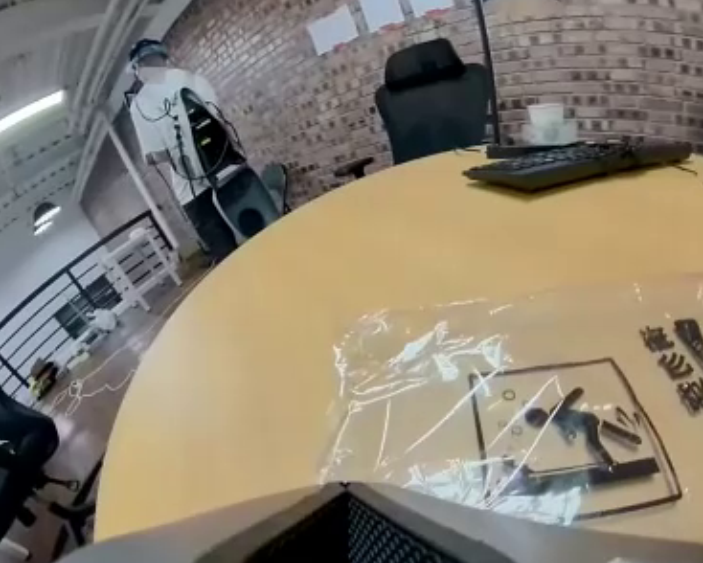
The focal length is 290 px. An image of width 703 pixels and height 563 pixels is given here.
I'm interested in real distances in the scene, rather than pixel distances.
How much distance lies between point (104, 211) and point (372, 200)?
521.1 cm

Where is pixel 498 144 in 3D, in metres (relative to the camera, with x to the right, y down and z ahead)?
(0.276, -0.269, 0.519)

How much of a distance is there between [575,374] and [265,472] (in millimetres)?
163

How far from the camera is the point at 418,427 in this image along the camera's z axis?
0.122 meters

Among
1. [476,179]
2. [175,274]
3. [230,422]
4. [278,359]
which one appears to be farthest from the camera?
[175,274]

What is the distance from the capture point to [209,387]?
195 millimetres

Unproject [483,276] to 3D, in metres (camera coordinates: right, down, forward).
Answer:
(0.098, -0.006, 0.208)

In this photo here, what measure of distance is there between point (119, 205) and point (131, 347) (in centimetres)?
276.5

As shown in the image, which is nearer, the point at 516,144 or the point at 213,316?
the point at 213,316

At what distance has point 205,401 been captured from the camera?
18.3 centimetres

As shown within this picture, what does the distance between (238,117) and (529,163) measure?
2557 mm

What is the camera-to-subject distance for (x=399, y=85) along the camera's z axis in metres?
1.237

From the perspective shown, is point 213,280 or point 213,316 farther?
point 213,280

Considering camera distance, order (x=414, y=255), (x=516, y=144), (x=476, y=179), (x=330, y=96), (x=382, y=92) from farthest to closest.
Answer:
(x=330, y=96), (x=382, y=92), (x=516, y=144), (x=476, y=179), (x=414, y=255)

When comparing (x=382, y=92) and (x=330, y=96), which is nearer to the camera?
(x=382, y=92)

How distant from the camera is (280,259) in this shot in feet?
1.266

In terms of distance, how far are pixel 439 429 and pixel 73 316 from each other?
4.480 m

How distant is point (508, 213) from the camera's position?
29.1 cm

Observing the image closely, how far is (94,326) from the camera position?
2793 millimetres

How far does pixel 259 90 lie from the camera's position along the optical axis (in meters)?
2.027

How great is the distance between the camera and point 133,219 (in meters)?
3.665

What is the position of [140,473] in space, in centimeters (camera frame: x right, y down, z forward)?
(-14.2, 12.1, 13.7)

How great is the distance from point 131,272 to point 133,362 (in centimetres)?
188.0
